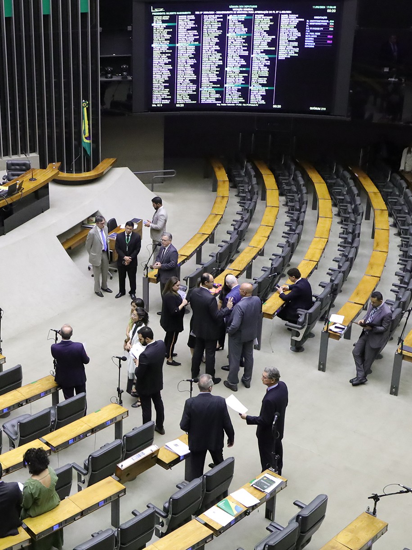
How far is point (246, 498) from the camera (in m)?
6.000
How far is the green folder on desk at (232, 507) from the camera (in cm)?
590.6
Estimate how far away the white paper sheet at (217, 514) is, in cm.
582.0
